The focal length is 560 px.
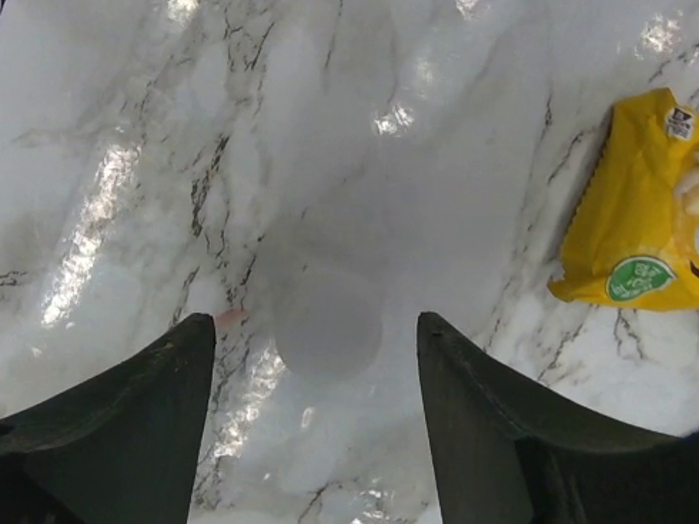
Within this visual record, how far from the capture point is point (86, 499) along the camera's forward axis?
7.4 cm

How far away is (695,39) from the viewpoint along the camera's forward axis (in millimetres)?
158

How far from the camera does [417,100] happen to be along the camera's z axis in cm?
15.8

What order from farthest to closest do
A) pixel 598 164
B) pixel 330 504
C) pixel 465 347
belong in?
1. pixel 330 504
2. pixel 598 164
3. pixel 465 347

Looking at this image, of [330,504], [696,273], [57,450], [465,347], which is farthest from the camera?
[330,504]

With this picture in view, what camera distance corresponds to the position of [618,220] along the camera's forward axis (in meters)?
0.15

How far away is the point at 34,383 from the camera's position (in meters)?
0.17

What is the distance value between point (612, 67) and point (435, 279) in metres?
0.08

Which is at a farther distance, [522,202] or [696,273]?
[522,202]

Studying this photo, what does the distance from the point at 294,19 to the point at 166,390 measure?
102 mm

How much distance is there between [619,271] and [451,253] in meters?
0.05

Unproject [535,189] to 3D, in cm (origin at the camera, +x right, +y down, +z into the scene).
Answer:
(5.5, -2.2, 16.7)

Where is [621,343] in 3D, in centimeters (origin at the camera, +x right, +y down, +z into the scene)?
(8.9, 2.6, 18.4)

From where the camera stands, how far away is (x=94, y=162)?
0.16m

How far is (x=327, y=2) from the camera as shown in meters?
0.15

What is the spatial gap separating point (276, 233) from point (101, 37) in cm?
7.1

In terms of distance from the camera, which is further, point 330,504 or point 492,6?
point 330,504

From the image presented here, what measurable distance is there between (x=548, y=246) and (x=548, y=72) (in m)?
0.05

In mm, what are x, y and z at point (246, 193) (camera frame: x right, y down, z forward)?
(-30, -20, 162)

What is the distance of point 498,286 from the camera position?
17.5 centimetres

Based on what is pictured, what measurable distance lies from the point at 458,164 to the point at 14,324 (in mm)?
142

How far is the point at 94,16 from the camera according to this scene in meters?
0.14

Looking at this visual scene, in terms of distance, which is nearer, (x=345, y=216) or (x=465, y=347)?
(x=465, y=347)
